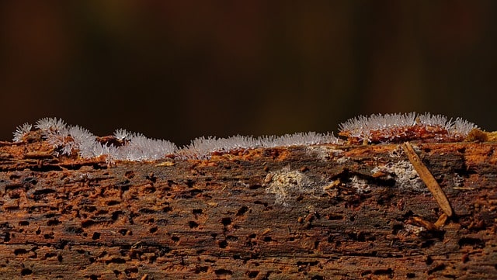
<question>how wide would u say the wood splinter at pixel <428, 179> is</question>
<answer>0.2 cm or so.</answer>
<question>The wood splinter at pixel <428, 179>, length end to end?</question>
<answer>1.4 cm end to end.</answer>
